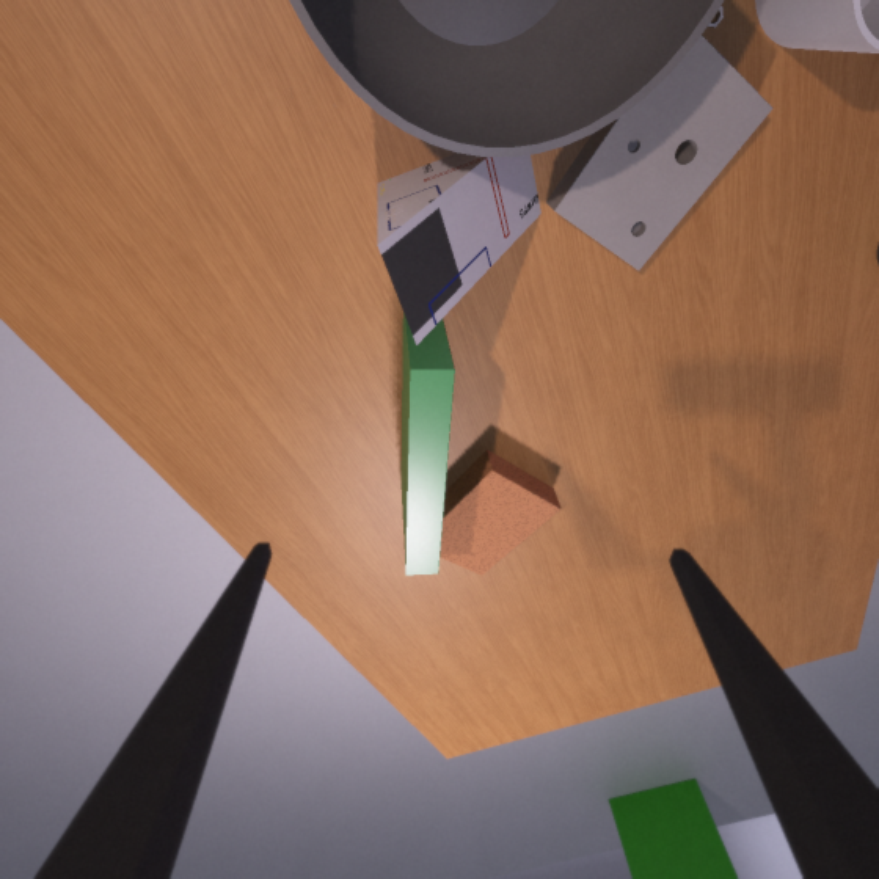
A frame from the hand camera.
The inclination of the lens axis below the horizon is 52 deg.
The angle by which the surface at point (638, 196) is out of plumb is 90 deg.
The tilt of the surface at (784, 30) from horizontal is 89 deg.
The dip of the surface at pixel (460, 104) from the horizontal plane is 63 deg.
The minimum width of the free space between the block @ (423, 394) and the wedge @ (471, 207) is 1.1 inches.
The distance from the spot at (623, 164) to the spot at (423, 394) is 7.8 inches.
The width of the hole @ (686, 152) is 0.6 inches.
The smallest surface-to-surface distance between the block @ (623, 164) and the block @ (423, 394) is 4.0 inches.
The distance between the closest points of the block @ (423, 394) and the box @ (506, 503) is 0.8 inches.
